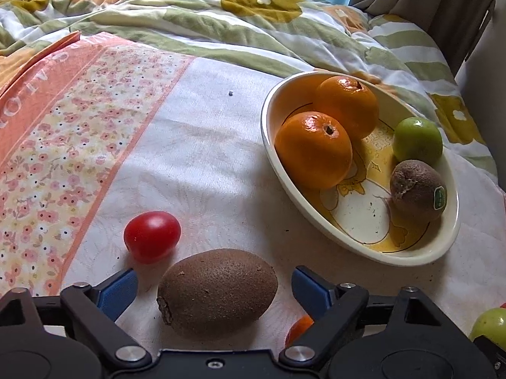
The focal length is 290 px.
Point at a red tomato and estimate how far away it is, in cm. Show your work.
Location: (152, 235)
Edge pixels: (127, 248), (178, 222)
Apparent span = sqrt((178 - 127)^2 + (248 - 222)^2) = 57 px
Actual span: about 3.5 cm
Depth = focal length * actual span / apparent span = 290 * 3.5 / 57 = 17.8 cm
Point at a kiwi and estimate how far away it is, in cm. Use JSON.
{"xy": [212, 294], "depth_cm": 13.8}
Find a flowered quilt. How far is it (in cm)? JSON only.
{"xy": [178, 13], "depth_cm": 64.9}
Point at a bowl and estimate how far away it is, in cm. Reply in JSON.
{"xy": [353, 212], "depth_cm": 20.4}
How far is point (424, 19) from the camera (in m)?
0.738
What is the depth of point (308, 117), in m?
0.184
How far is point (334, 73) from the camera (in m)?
0.245
